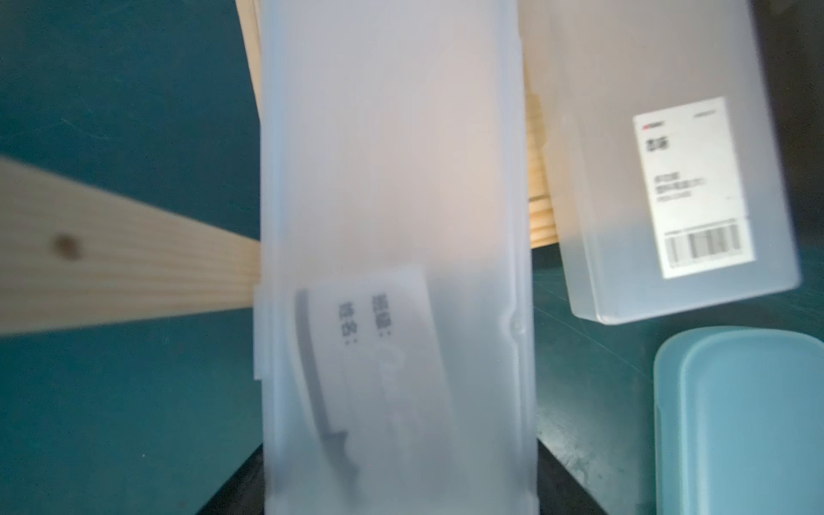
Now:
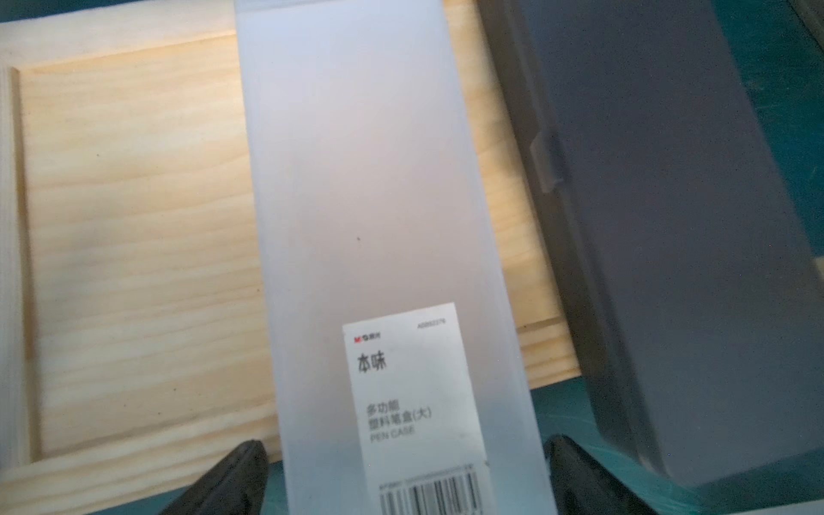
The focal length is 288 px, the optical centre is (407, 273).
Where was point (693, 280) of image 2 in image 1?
out of view
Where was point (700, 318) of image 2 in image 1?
out of view
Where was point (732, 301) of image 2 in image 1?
out of view
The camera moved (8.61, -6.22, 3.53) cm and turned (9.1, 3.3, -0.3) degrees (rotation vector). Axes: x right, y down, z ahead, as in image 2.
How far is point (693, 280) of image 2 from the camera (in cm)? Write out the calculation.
Match in image 1: out of view, so can't triangulate
Depth ≈ 9.1 cm
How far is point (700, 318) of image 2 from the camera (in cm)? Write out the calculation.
Match in image 1: out of view, so can't triangulate
Depth ≈ 8.8 cm
